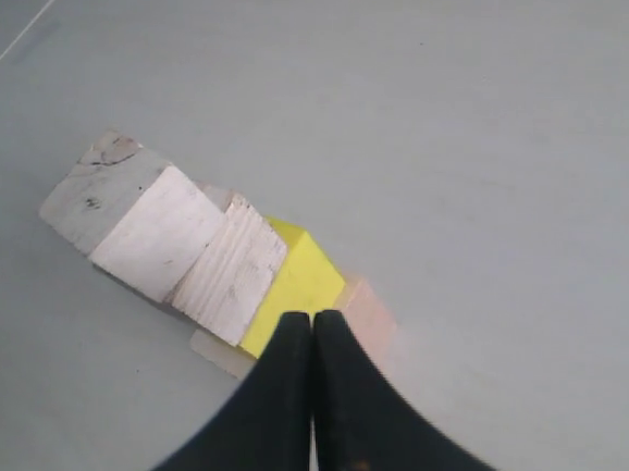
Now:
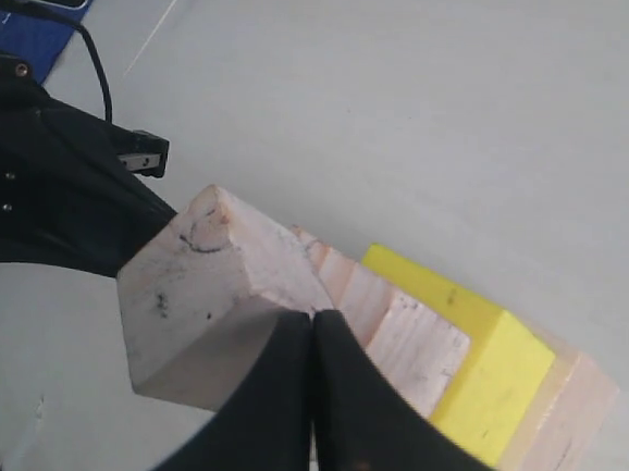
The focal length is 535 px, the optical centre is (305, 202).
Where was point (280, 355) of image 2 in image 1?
on the gripper
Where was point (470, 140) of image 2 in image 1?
[297, 159]
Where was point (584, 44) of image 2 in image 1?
[378, 93]
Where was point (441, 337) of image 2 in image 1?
[266, 237]
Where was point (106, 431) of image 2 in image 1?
out of view
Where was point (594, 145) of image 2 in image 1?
[383, 162]
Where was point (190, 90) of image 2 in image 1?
[39, 112]
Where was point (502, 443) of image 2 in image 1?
hidden
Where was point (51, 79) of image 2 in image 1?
out of view
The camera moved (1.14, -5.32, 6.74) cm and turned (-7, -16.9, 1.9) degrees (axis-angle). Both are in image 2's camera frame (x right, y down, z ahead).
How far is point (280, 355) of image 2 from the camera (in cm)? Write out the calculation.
Match in image 1: it moves with the camera, so can't triangulate
Depth ~ 9.5 cm
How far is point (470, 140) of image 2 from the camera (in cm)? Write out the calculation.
Match in image 1: (297, 159)
Lens distortion: small
Corrected for the turn = (297, 159) rotated by (7, 16.9, -1.9) degrees = (458, 86)
Disparity in y = 86 - 140 = -54 px
Pixels from centre = 86 - 202 = -116 px
Depth = (focal length * move down - pixels from centre * move ahead) / disparity = (535 * (-5.32) - (-116) * 6.74) / (-54) = (-2846.2 - (-781.84)) / (-54) = -2064.36 / (-54) = 38.2 cm
